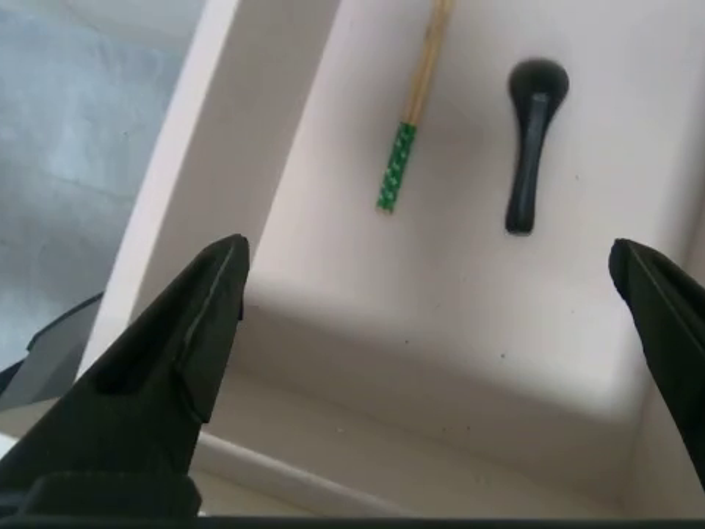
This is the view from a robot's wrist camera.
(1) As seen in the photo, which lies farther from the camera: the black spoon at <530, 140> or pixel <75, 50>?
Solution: pixel <75, 50>
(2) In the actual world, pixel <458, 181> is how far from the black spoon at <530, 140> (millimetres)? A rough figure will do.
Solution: 65
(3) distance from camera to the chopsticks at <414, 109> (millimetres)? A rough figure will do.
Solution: 393
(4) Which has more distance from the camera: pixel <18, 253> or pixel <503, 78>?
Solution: pixel <18, 253>
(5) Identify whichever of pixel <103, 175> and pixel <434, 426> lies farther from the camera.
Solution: pixel <103, 175>
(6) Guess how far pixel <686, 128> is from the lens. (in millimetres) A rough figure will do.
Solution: 359
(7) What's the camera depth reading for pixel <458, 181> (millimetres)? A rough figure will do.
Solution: 391
